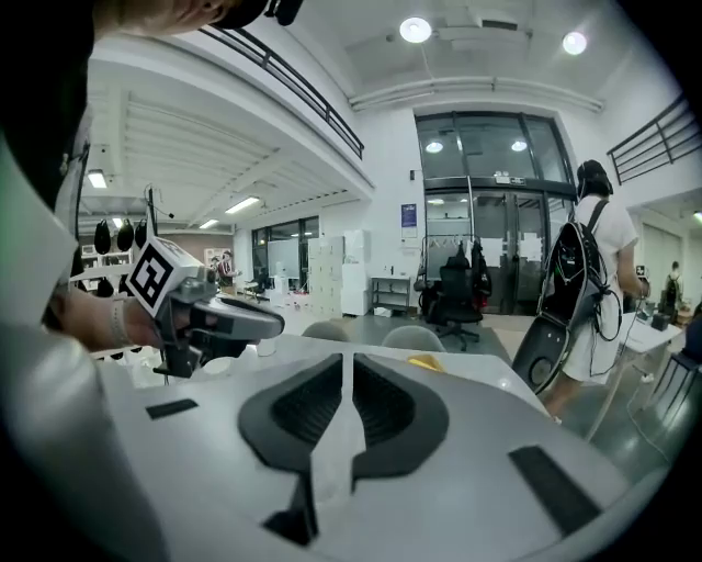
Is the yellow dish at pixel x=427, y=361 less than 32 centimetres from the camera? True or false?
False

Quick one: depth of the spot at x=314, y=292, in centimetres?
384.6 centimetres

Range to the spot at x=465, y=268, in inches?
89.2 inches

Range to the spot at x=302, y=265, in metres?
4.618 metres

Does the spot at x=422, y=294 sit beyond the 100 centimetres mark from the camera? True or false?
True

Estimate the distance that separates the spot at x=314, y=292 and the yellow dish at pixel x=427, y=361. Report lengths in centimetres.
348.4 centimetres

